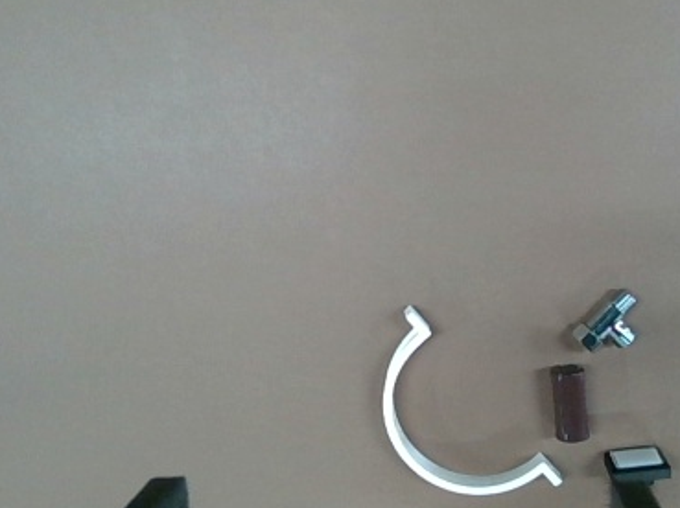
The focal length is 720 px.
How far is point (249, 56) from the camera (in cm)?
59.0
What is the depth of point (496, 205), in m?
0.608
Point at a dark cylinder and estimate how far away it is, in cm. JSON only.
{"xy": [572, 422], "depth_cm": 60.7}
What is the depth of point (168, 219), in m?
0.606
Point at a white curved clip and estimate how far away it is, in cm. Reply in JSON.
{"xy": [539, 464], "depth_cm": 61.8}
